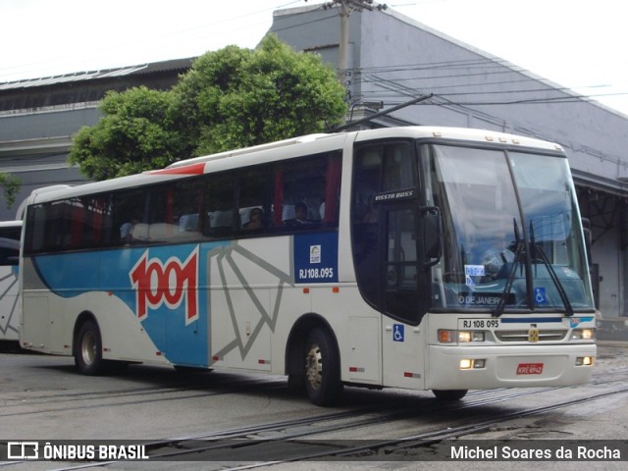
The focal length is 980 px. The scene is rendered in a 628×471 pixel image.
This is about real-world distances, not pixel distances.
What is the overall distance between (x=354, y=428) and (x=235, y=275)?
436 centimetres

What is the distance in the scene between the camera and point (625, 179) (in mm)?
47000

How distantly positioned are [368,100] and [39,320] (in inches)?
670

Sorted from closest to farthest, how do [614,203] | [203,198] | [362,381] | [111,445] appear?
[111,445], [362,381], [203,198], [614,203]

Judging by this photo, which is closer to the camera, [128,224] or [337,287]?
[337,287]

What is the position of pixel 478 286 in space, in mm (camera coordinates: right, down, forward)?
(1849, 569, 11062)

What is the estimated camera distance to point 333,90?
25.4 meters

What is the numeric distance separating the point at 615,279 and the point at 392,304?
43.7 metres

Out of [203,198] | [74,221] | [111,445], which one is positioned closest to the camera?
[111,445]

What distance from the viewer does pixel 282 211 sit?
535 inches

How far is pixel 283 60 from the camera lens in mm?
25484

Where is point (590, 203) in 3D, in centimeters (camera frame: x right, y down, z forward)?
(1354, -156, 4819)

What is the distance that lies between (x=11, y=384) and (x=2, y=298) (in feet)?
34.7

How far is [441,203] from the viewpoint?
1124 cm

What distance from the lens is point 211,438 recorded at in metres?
10.1

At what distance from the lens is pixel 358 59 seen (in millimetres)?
33750

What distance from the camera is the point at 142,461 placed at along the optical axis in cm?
877

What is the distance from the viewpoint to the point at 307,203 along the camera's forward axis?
1314 cm

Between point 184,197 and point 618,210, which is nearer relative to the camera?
point 184,197

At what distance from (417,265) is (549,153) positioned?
2550 mm

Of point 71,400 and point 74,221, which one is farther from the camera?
point 74,221

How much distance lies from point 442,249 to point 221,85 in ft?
52.9

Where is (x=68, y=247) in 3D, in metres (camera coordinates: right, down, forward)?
(-4.68, 0.23, 18.70)
